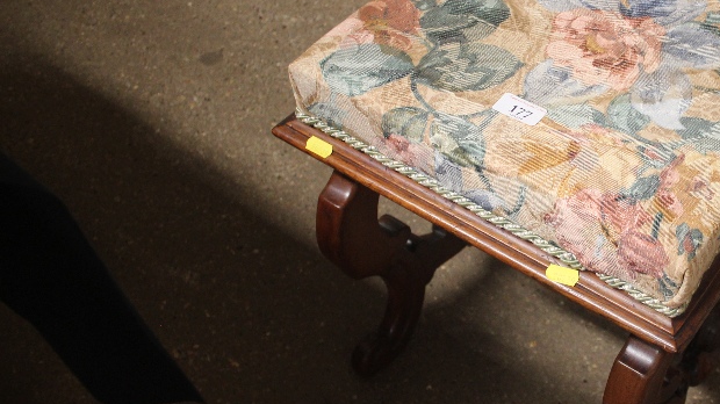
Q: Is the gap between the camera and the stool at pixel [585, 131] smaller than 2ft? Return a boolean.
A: False
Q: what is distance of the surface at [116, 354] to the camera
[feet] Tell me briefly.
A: It's roughly 3.8ft from the lens.
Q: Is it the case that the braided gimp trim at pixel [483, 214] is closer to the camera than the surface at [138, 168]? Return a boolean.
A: True
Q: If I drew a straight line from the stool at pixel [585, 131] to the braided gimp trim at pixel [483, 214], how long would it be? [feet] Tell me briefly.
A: Roughly 0.3ft.
